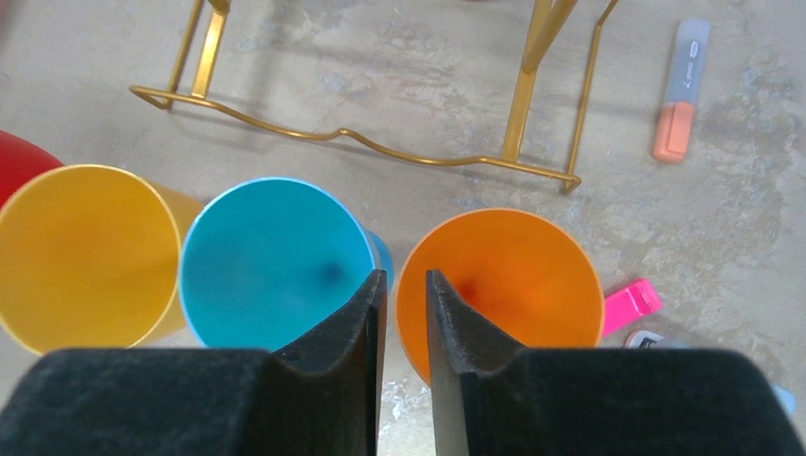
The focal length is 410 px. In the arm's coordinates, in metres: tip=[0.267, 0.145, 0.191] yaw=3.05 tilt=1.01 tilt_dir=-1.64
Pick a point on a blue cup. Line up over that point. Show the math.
Blue cup: pixel (280, 254)
Going straight down, the gripper lands at: (419, 280)
Error right in the image ~ -0.078 m
Error up in the image ~ 0.014 m
Image right, in the arm's axes = (cos(yaw), sin(yaw)) = (cos(3.05), sin(3.05)) = (-0.996, 0.091)
Image up, in the arm's axes = (-sin(yaw), cos(yaw)) = (-0.091, -0.996)
Move = error right * image right + error up * image up = -0.078 * (-0.996, 0.091) + 0.014 * (-0.091, -0.996) = (0.076, -0.021) m
Goal = tip + move = (0.267, 0.145) + (0.076, -0.021) = (0.343, 0.124) m
Length of the move = sqrt(0.076**2 + (-0.021)**2) = 0.079 m
Lined up before the move (within 0.02 m)? 0.079 >= 0.02, so no
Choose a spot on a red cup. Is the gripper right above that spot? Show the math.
Red cup: pixel (26, 161)
Going straight down, the gripper lands at: (419, 280)
Error right in the image ~ -0.195 m
Error up in the image ~ 0.059 m
Image right, in the arm's axes = (cos(yaw), sin(yaw)) = (cos(3.05), sin(3.05)) = (-0.996, 0.091)
Image up, in the arm's axes = (-sin(yaw), cos(yaw)) = (-0.091, -0.996)
Move = error right * image right + error up * image up = -0.195 * (-0.996, 0.091) + 0.059 * (-0.091, -0.996) = (0.189, -0.077) m
Goal = tip + move = (0.267, 0.145) + (0.189, -0.077) = (0.456, 0.068) m
Length of the move = sqrt(0.189**2 + (-0.077)**2) = 0.204 m
Lined up (within 0.02 m)? 0.204 >= 0.02, so no
